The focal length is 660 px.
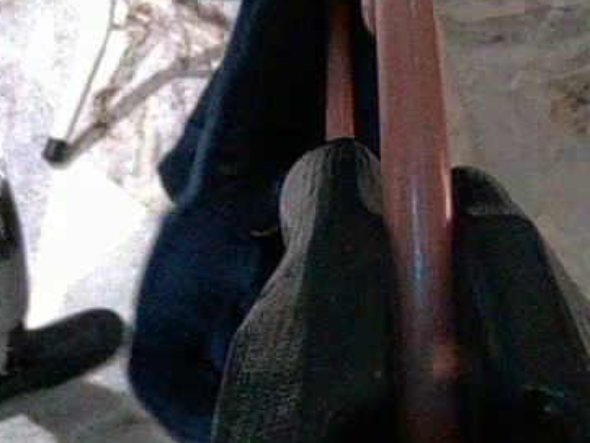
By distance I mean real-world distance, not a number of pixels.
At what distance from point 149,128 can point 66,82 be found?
15.2 centimetres

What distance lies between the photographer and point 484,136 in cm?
100.6

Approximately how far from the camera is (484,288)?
0.205ft

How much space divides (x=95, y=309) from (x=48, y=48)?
1.506 ft

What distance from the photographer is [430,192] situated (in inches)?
2.82

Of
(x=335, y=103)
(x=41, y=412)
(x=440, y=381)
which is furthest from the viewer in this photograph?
(x=41, y=412)

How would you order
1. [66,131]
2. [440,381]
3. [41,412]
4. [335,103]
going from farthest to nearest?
[66,131] > [41,412] > [335,103] > [440,381]

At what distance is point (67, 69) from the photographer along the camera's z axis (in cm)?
101.0

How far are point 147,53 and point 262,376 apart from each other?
104.1cm

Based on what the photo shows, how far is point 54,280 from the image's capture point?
828 mm

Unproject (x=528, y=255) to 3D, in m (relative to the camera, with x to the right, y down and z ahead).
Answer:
(0.023, 0.003, 0.065)

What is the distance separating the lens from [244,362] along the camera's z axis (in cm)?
6.3

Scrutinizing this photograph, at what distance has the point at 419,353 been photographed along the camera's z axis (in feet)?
0.214

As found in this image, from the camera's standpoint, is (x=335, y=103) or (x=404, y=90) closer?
(x=404, y=90)

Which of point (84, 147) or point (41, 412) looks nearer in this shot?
point (41, 412)

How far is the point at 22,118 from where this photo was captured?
95.3 cm

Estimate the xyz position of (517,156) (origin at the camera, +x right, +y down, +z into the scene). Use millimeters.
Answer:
(343, -101, 991)

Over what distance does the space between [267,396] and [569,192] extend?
99.8 centimetres

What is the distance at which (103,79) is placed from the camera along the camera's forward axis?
1.002 meters

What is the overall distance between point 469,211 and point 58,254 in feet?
2.742

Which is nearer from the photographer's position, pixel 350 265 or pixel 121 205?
pixel 350 265

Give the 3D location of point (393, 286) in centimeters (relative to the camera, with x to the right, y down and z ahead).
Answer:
(1.0, 0.7, 6.7)

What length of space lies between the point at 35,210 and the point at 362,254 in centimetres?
87.6
